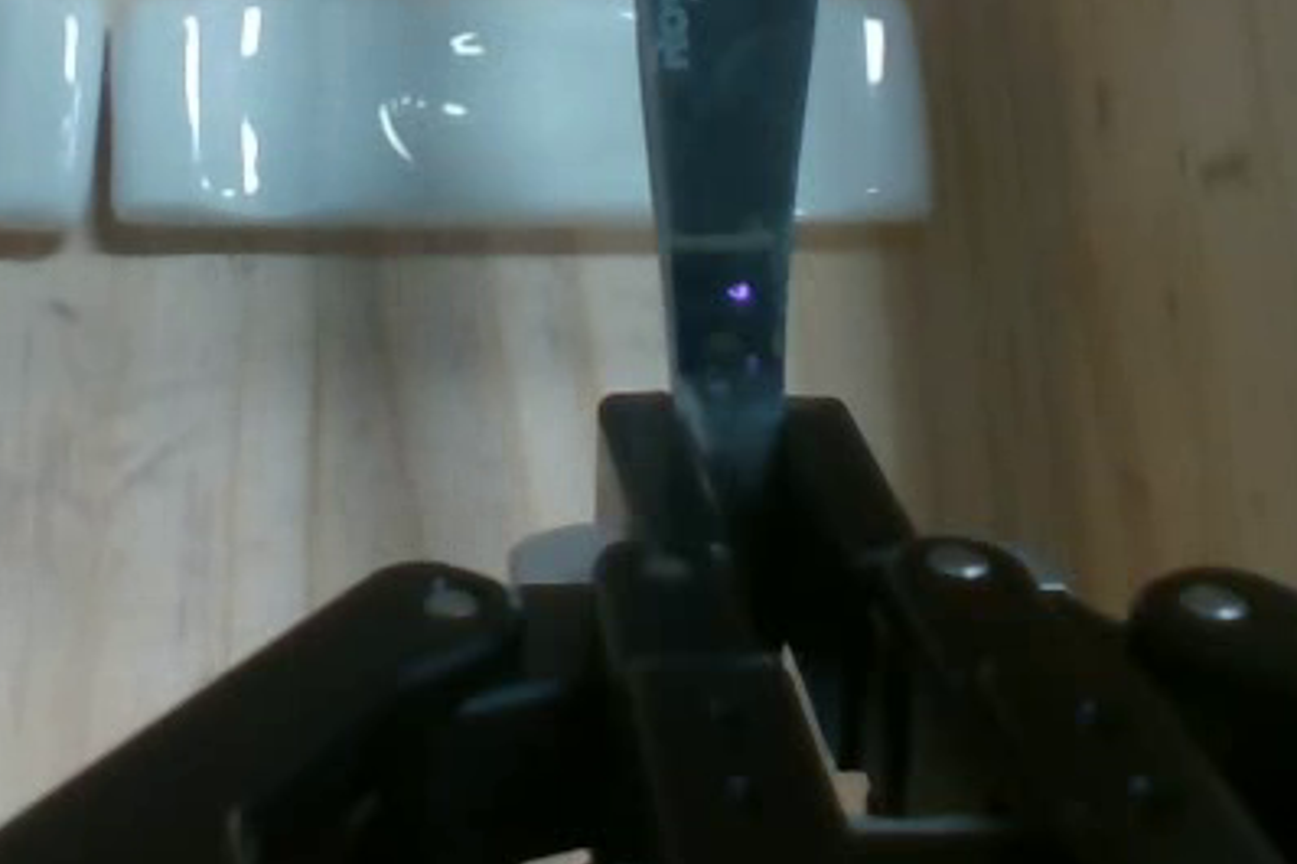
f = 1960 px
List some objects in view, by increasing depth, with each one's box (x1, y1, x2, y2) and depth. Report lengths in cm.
- metal screw: [1124, 773, 1183, 825], 10.3 cm
- metal screw: [1180, 580, 1248, 623], 13.3 cm
- metal screw: [424, 580, 482, 623], 13.4 cm
- metal screw: [925, 541, 991, 584], 13.7 cm

